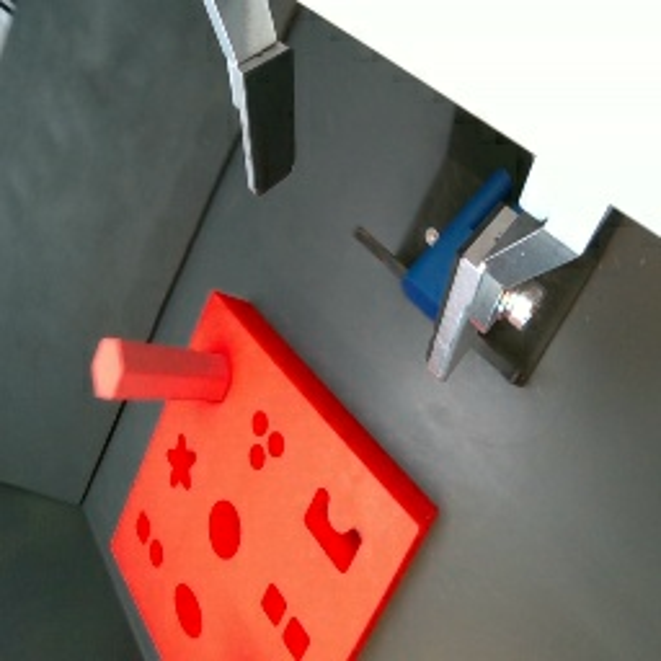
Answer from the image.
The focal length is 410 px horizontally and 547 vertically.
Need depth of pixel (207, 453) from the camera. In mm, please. approx. 350 millimeters
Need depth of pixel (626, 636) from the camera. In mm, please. approx. 238 millimeters
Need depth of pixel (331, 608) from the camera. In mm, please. approx. 281 millimeters
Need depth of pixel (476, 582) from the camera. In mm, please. approx. 281 millimeters
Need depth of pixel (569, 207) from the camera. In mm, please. approx. 83 millimeters
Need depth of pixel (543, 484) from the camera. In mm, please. approx. 266 millimeters
